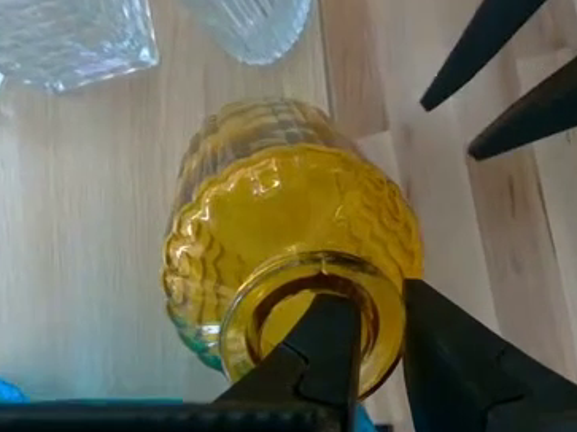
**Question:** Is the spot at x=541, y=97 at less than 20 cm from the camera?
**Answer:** Yes

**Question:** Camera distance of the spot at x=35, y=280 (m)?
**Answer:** 0.225 m

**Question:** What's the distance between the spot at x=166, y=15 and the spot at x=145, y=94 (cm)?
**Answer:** 3.4 cm

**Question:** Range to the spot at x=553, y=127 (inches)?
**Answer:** 4.5 in

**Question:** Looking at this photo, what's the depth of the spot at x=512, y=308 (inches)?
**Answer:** 12.4 in

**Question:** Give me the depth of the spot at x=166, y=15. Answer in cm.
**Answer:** 21.8 cm

